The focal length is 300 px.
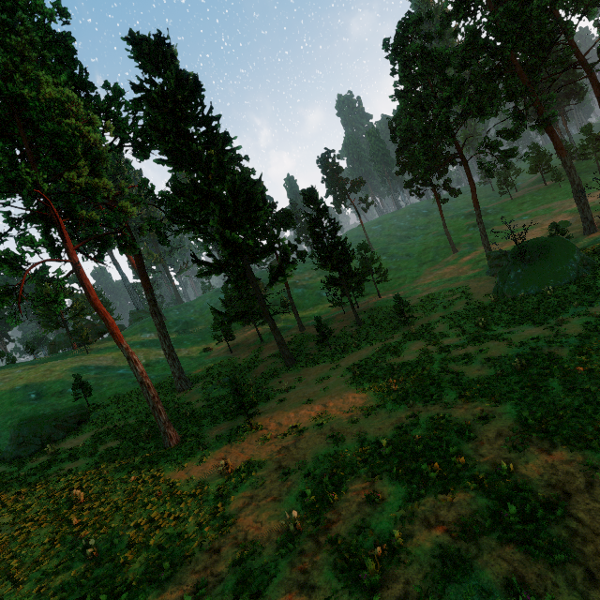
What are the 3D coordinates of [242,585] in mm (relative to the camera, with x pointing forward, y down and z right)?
(8945, 8512, -1719)

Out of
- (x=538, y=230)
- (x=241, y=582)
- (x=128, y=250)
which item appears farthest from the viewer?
(x=538, y=230)

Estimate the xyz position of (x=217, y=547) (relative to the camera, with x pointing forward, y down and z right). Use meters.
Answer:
(10.82, 8.91, -2.99)

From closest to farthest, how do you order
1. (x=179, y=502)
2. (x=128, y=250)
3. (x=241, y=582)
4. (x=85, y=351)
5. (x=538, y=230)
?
1. (x=241, y=582)
2. (x=179, y=502)
3. (x=128, y=250)
4. (x=538, y=230)
5. (x=85, y=351)

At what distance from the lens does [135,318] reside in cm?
6800

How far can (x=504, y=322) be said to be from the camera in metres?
21.8

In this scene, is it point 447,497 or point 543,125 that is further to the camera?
point 543,125

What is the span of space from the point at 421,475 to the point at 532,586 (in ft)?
13.6

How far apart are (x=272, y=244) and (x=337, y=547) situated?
81.8 feet

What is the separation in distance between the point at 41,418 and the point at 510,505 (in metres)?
32.7

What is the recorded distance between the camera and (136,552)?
1137 centimetres

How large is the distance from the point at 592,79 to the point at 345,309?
38.7 meters

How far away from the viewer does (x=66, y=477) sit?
60.0 ft

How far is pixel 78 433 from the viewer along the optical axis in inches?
1000

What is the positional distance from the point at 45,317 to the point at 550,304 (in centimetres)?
7348

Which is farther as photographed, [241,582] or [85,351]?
[85,351]

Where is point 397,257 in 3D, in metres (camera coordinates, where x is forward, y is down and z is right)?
(60.59, -8.62, 19.79)

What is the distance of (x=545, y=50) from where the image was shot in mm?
32312

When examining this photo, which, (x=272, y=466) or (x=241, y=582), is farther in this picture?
(x=272, y=466)

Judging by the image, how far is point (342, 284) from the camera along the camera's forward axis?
33719 millimetres

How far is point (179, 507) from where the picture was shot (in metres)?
13.2

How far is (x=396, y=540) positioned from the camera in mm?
8656

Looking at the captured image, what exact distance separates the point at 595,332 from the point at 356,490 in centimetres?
1451
